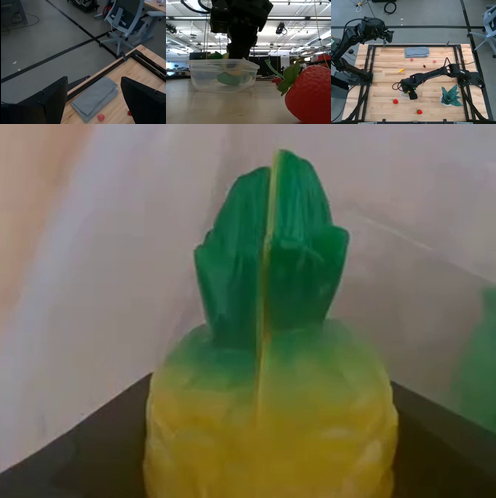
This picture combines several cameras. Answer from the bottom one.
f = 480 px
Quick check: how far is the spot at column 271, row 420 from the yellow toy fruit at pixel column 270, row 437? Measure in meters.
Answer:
About 0.002 m apart.
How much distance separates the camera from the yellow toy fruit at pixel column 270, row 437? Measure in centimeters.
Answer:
I'd say 6.9 cm.
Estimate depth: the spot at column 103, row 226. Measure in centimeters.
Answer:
15.1 cm or so.
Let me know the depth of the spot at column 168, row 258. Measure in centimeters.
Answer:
14.8 cm or so.
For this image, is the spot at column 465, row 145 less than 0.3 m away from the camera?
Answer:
yes
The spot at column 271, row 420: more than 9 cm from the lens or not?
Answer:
no
